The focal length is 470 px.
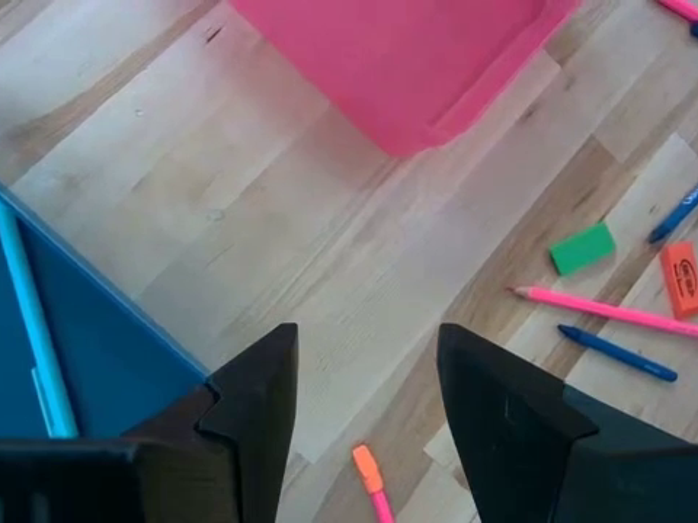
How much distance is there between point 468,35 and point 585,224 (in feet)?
0.471

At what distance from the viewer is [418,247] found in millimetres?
285

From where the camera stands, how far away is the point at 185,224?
0.258 meters

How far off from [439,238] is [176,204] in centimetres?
15.4

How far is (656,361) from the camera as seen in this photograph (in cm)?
31.1

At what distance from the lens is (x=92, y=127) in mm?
252

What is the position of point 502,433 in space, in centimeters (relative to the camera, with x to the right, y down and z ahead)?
(2.5, 2.8, 7.7)

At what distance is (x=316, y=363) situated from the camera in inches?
10.43

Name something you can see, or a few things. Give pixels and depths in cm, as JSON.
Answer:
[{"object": "light blue stick", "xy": [31, 334], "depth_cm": 23.0}]

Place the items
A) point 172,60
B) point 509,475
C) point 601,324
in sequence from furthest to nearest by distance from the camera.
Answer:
point 601,324 → point 172,60 → point 509,475

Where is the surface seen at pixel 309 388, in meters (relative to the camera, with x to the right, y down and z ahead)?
(-0.023, 0.071, 0.262)

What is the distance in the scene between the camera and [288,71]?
0.914ft

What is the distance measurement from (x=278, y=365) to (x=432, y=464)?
0.737 ft

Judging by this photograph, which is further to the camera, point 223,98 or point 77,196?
point 223,98

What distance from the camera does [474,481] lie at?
8.6 cm

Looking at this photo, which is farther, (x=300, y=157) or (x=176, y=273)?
(x=300, y=157)

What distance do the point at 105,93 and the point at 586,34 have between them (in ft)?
1.022

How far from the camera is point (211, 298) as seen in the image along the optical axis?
25.7 cm
